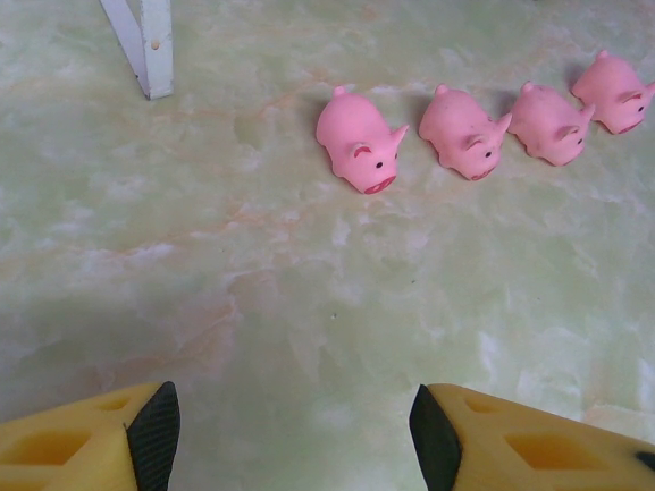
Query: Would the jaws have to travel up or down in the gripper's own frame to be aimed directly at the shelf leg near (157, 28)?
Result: Up
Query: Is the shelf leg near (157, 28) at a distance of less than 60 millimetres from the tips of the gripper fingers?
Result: No
